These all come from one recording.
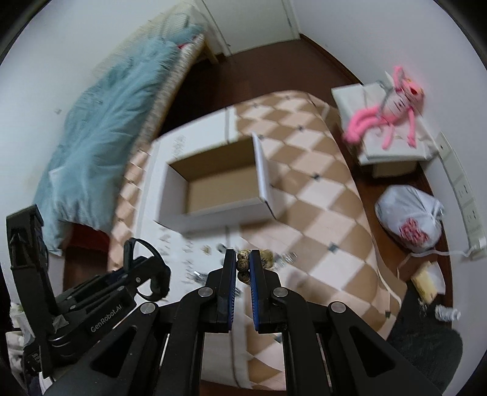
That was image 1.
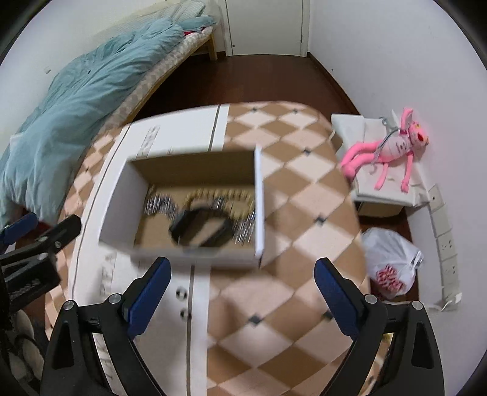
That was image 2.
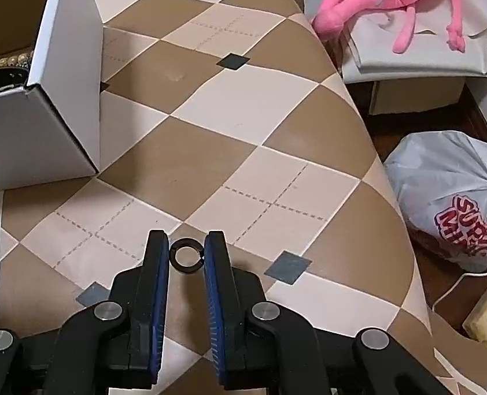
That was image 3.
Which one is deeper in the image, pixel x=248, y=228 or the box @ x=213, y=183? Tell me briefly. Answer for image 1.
The box @ x=213, y=183 sits farther back.

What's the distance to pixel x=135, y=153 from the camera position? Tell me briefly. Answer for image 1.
The depth is 54.0 centimetres.

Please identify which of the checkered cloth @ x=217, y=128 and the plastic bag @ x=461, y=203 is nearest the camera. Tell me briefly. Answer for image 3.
the checkered cloth

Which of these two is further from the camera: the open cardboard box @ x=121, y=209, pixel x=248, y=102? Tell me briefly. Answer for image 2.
Pixel x=248, y=102, it's more distant.

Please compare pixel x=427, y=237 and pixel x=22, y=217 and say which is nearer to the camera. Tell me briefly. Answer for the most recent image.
Pixel x=22, y=217 is closer to the camera.

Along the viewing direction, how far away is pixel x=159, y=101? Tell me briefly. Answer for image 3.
18.5 centimetres from the camera.

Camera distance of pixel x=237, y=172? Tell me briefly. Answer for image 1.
I'd say 34.7 centimetres.

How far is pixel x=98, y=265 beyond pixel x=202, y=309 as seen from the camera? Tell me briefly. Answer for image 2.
About 2.9 centimetres further away.

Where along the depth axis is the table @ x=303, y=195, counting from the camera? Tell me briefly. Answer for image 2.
24.8 centimetres from the camera.

